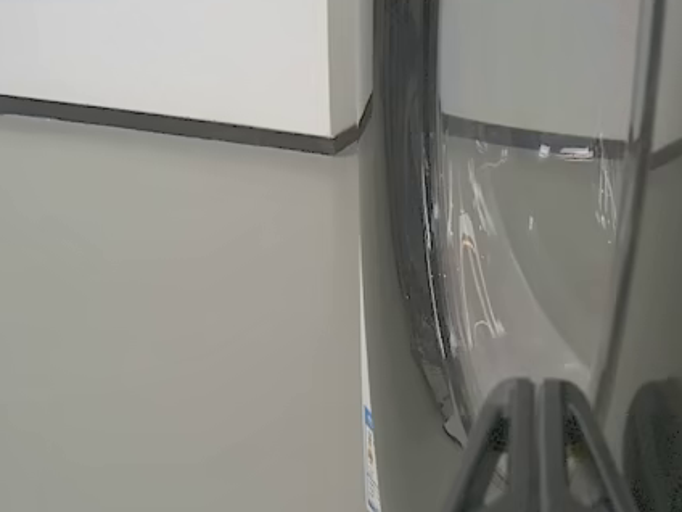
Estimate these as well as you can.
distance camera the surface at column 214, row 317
around 39.2 in
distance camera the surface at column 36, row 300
around 40.9 in
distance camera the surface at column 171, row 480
around 28.6 in
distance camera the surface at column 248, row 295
around 41.1 in
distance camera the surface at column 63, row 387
around 34.1 in
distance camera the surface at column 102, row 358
around 36.1 in
